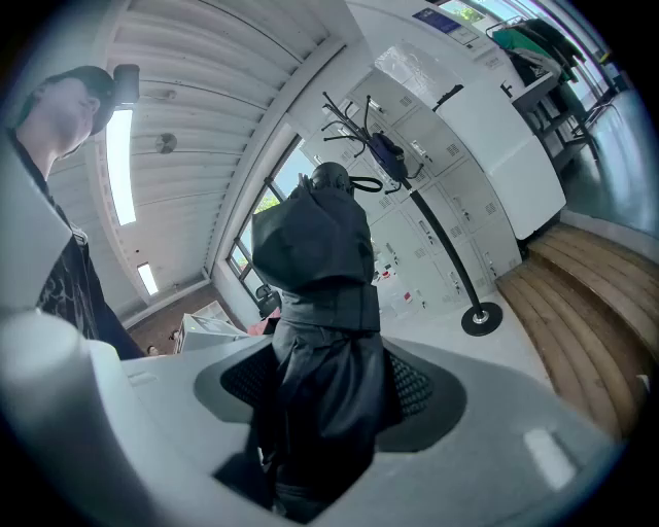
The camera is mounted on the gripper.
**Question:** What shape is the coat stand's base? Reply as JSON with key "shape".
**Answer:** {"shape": "round"}

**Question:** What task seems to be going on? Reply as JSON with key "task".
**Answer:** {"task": "handling a dark fabric item near a coat stand"}

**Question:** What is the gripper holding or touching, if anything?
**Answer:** Dark, fabric-like item

**Question:** I'd like to know which is nearer the camera: the spot at x=321, y=300 or the rack at x=434, y=226. Answer in a sentence.
**Answer:** The spot at x=321, y=300 is closer to the camera.

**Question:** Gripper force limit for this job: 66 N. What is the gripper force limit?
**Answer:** The gripper force limit is 66 N.

